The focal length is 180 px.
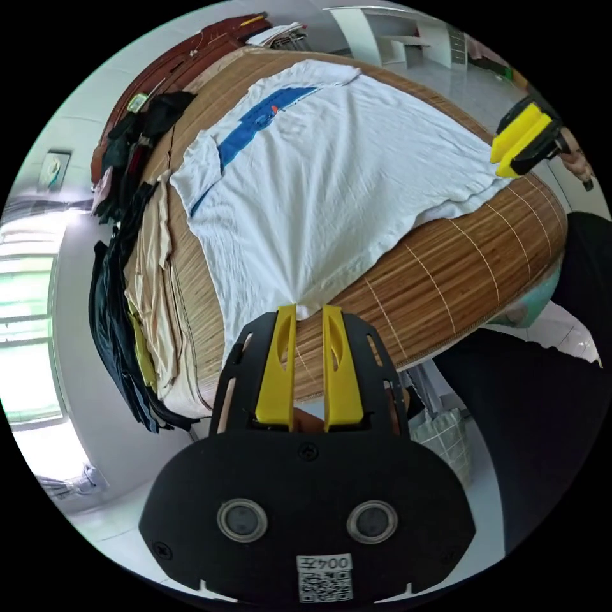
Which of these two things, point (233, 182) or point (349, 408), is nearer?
point (349, 408)

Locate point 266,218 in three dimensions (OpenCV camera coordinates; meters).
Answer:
(-0.084, -0.179, 0.314)

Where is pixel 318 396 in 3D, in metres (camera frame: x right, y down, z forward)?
(0.013, 0.138, 0.273)

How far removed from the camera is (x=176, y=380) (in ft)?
1.496

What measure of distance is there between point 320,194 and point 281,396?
313 mm

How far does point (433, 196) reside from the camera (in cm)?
19.3

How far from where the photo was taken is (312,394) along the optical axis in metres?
0.277

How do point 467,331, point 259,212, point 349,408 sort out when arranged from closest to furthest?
point 349,408, point 467,331, point 259,212

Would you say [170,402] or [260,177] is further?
[170,402]

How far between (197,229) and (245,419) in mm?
514

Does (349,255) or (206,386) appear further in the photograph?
(206,386)

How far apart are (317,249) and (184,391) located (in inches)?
20.81

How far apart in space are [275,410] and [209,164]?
0.671 m

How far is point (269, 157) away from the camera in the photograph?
320 millimetres

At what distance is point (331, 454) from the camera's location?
45mm

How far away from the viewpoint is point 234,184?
0.359 meters

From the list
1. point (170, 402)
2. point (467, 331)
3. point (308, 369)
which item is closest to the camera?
point (467, 331)

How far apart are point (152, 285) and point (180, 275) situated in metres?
0.204

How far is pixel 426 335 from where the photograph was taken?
0.206 m

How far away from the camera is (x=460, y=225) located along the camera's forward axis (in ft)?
0.584

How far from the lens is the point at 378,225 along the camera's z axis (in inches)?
9.19

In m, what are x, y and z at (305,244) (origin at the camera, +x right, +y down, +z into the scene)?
(-0.008, -0.110, 0.280)

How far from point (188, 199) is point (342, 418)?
25.85 inches
